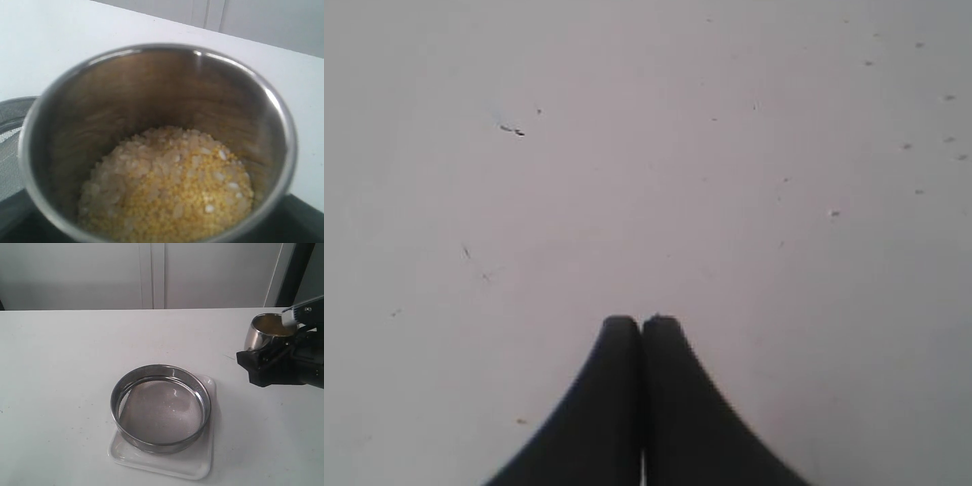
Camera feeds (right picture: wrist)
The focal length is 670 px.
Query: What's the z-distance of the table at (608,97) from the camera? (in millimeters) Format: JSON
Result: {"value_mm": 316}
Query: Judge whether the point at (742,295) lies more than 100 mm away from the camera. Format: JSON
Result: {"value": true}
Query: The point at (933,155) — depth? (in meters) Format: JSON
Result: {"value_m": 0.281}
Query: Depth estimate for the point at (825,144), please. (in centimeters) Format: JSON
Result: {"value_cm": 28.9}
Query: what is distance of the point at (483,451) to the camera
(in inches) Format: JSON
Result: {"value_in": 8.7}
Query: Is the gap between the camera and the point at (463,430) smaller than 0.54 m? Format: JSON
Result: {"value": true}
